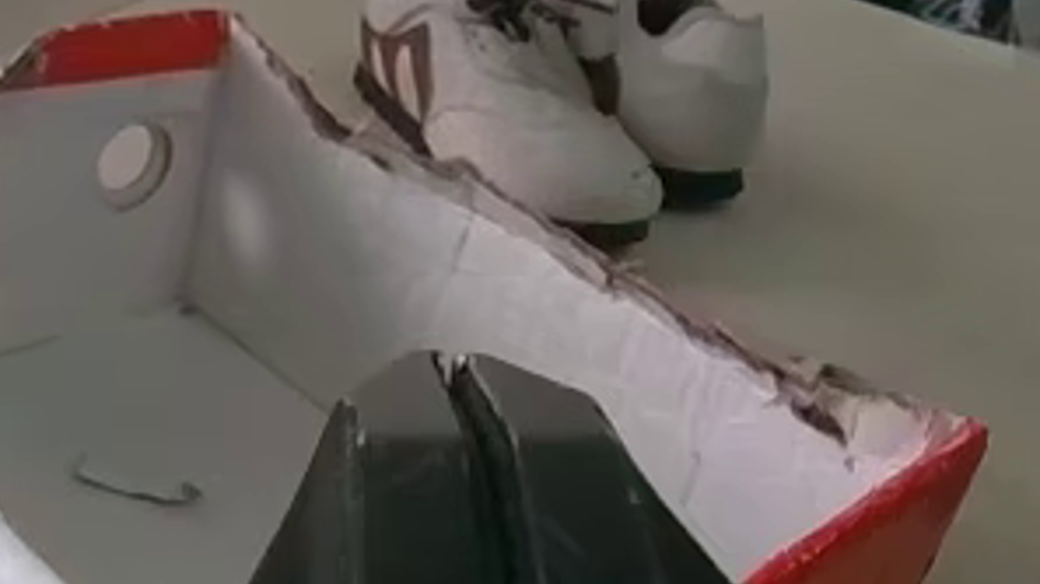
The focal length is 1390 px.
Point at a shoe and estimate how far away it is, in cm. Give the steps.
Pixel: (681, 68)
Edges: (600, 89), (765, 89)
Apparent size = 765 - 600 = 165 px
True size ~ 5.2 cm
Depth = focal length * true size / apparent size = 1390 * 5.2 / 165 = 43.8 cm
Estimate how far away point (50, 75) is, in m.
0.276
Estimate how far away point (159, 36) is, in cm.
29.6
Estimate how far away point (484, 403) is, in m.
0.084
